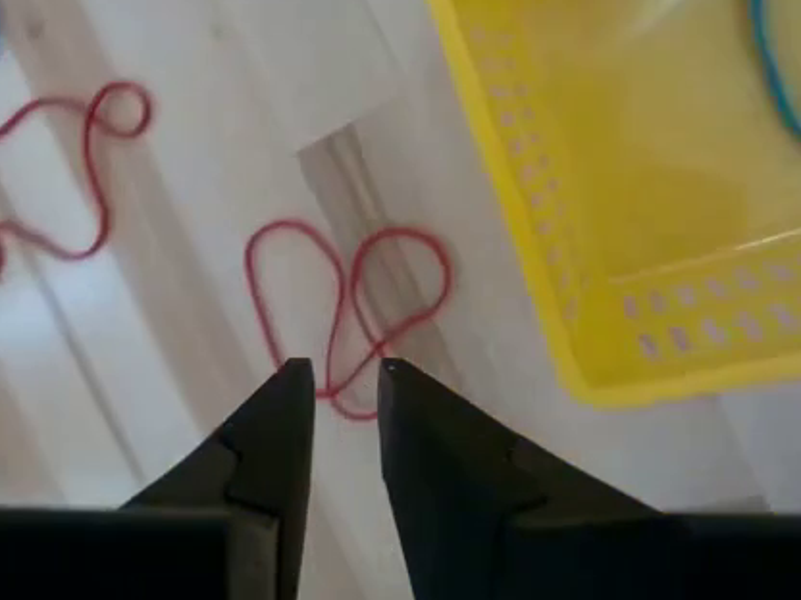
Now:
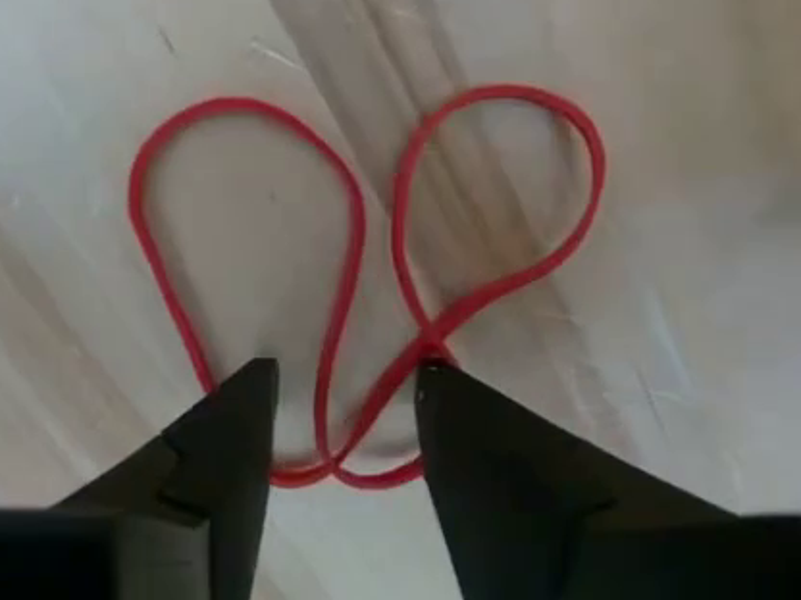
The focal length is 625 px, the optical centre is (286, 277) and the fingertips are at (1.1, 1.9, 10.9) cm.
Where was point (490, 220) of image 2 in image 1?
[403, 289]
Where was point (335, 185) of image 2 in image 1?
[331, 265]
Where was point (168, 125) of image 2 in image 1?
[263, 229]
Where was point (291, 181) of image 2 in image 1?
[312, 261]
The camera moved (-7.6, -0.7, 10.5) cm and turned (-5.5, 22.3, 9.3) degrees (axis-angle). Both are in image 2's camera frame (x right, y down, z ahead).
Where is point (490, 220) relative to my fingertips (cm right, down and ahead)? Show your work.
Same point in image 1: (403, 289)
Lens distortion: small
Corrected for the turn = (403, 289) rotated by (5.5, -22.3, -9.3) degrees = (153, 229)
Shift in x = 153 − 490 = -337 px
Pixels from centre = 153 − 286 = -133 px
Depth = (focal length × move right − pixels from centre × move ahead) ÷ shift = (625 × (-7.6) − (-133) × 10.5) ÷ (-337) = (-4750 − (-1396.5)) ÷ (-337) = -3353.5 ÷ (-337) = 10.0 cm
Right of the camera = (x − centre x) × depth ÷ focal length = (490 − 286) × 10.0 ÷ 625 = 3.3 cm
Down from the camera = (y − centre y) × depth ÷ focal length = (220 − 277) × 10.0 ÷ 625 = -0.9 cm
Offset = (right, down, depth) − fingertips = (3.3, -0.9, 10.0) − (1.1, 1.9, 10.9) = (2.2, -2.8, -0.9) cm
Between the fingers? no
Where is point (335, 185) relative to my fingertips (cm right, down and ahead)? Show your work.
Same point in image 1: (331, 265)
Lens distortion: small
Corrected for the turn = (331, 265) rotated by (5.5, -22.3, -9.3) degrees = (73, 215)
Shift in x = 73 − 335 = -262 px
Pixels from centre = 73 − 286 = -213 px
Depth = (focal length × move right − pixels from centre × move ahead) ÷ shift = (625 × (-7.6) − (-213) × 10.5) ÷ (-262) = (-4750 − (-2236.5)) ÷ (-262) = -2513.5 ÷ (-262) = 9.6 cm
Right of the camera = (x − centre x) × depth ÷ focal length = (335 − 286) × 9.6 ÷ 625 = 0.8 cm
Down from the camera = (y − centre y) × depth ÷ focal length = (185 − 277) × 9.6 ÷ 625 = -1.4 cm
Offset = (right, down, depth) − fingertips = (0.8, -1.4, 9.6) − (1.1, 1.9, 10.9) = (-0.3, -3.3, -1.3) cm
Between the fingers? no
